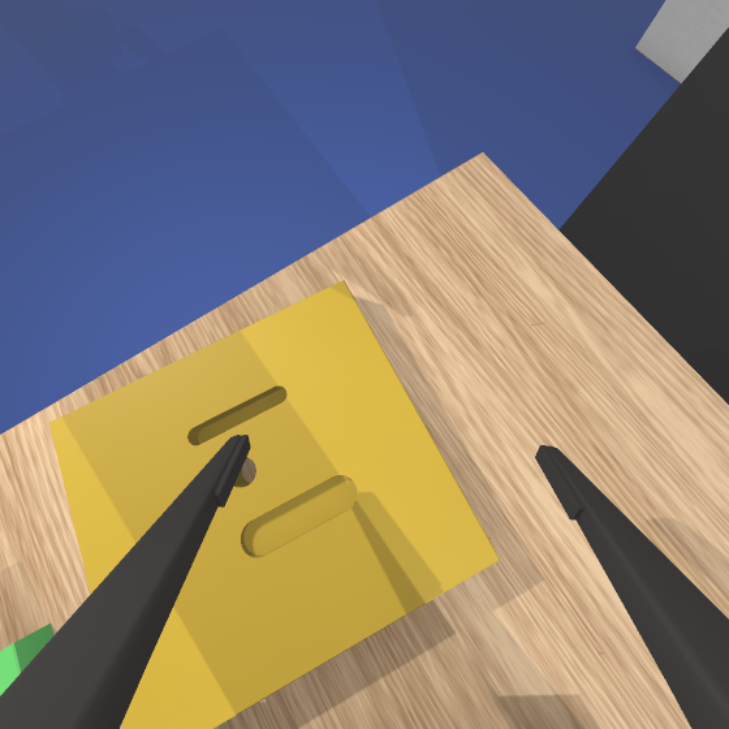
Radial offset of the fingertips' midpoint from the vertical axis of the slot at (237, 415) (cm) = 7.0
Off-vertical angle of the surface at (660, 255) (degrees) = 0
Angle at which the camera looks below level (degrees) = 75
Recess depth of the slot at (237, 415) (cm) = 0.8
